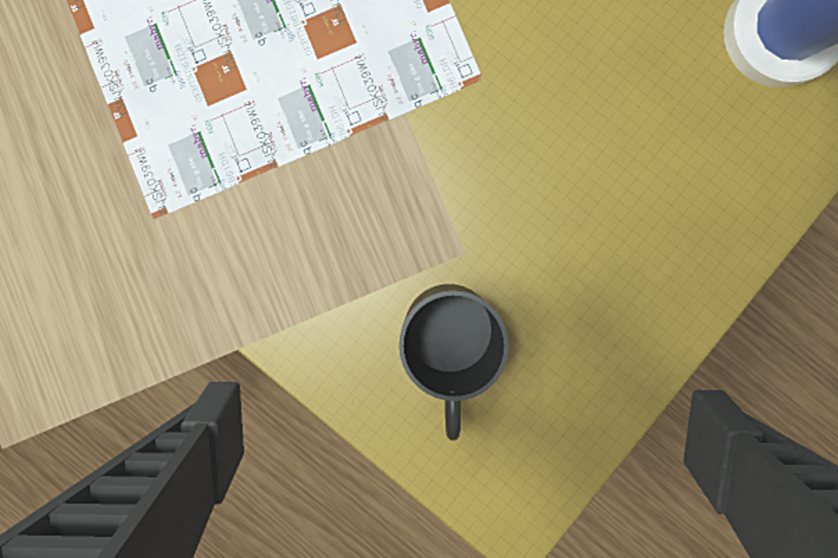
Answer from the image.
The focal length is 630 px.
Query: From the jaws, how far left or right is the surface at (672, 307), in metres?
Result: right 0.20 metres
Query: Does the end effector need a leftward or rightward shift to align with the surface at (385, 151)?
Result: left
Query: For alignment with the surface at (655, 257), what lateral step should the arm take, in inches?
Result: right 7 inches
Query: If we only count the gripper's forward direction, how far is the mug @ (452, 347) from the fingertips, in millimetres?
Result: 357 millimetres
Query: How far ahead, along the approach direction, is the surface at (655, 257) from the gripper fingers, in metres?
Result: 0.38 metres
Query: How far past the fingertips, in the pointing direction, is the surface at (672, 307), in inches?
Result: 14 inches
